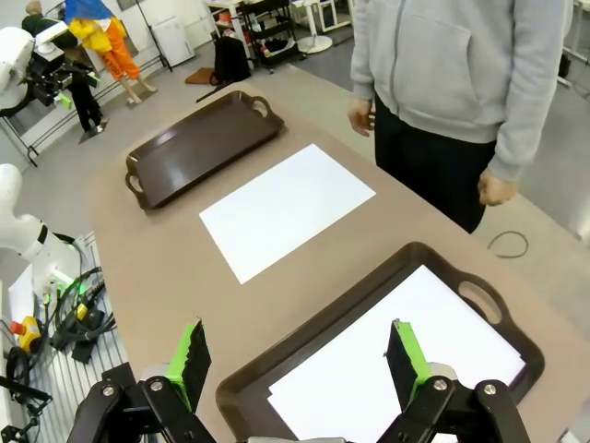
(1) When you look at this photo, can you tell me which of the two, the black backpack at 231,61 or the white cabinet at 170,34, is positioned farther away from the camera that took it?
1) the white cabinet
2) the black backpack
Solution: 1
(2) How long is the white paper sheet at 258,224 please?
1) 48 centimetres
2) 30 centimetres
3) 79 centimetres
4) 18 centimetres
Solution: 2
